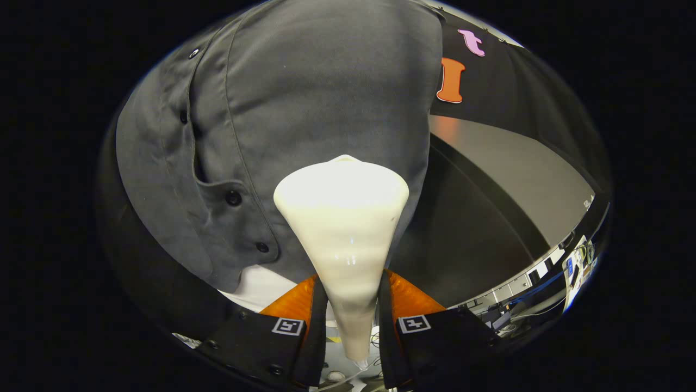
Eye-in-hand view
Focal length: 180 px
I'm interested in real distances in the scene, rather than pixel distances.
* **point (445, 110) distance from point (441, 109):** 2.5 cm
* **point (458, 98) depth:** 71.5 cm
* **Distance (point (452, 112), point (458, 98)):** 12.2 cm
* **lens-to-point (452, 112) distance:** 78.4 cm
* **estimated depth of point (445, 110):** 77.8 cm
